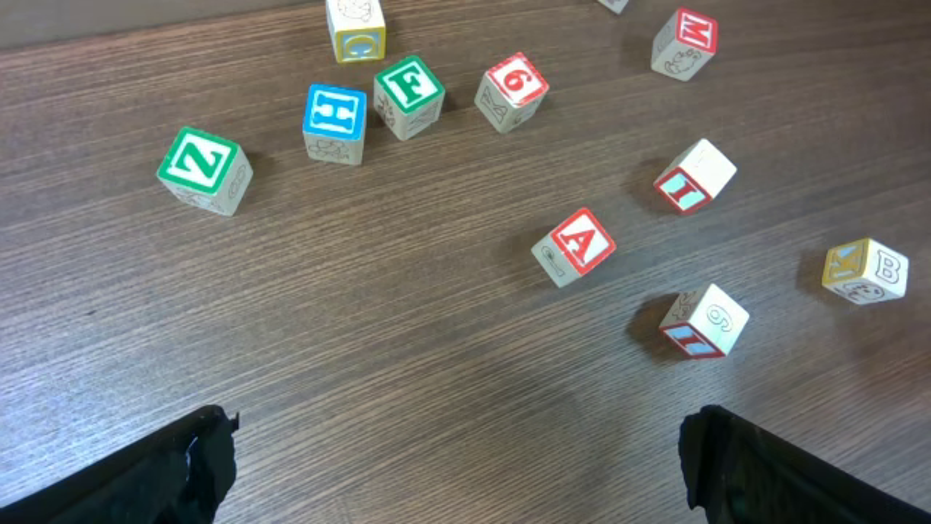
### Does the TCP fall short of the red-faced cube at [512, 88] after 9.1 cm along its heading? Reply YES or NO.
YES

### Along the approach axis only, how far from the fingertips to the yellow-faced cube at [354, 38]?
Roughly 22.9 cm.

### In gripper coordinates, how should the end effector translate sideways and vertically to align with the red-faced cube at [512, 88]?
The alignment correction needed for the red-faced cube at [512, 88] in the tool frame is 2.6 cm right and 4.3 cm up.

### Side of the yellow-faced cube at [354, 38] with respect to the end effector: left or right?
Left, judging by the image.

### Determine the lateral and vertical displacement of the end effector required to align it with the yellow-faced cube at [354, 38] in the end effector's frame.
It's 6.5 cm left and 6.9 cm up in the gripper's frame.

